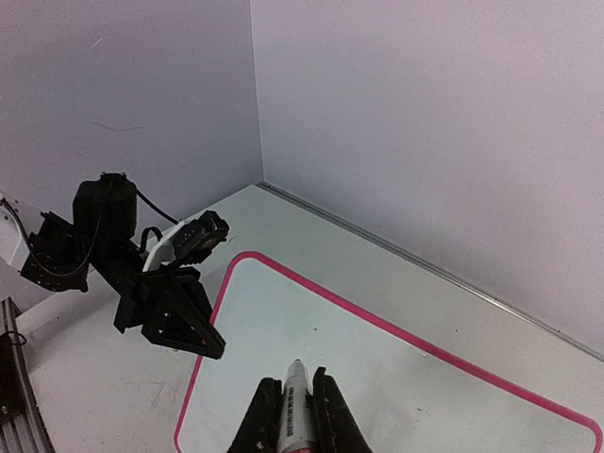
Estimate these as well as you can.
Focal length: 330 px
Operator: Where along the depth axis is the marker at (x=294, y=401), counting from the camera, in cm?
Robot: Around 7.9 cm
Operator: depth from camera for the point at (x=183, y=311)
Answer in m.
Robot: Around 0.284 m
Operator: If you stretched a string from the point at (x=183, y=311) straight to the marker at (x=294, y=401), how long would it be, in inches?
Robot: Around 9.1 in
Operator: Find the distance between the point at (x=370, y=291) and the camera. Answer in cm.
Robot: Around 57.0 cm
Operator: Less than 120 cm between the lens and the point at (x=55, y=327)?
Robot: Yes
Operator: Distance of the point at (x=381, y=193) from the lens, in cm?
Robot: Around 66.3 cm
